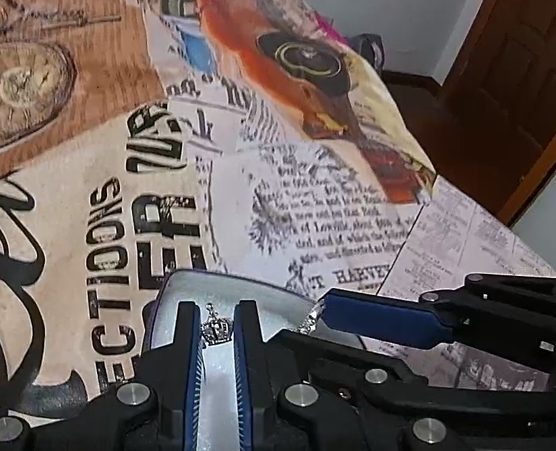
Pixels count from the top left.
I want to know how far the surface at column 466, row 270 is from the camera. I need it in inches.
Maybe 11.4 inches.

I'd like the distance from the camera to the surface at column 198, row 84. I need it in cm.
Looks like 39.5 centimetres.

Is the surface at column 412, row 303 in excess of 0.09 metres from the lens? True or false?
True.

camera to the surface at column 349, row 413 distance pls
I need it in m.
Close to 0.076 metres.

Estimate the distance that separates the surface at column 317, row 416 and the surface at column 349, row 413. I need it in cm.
The distance is about 0.7 centimetres.

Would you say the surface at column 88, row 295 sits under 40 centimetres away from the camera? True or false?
True.

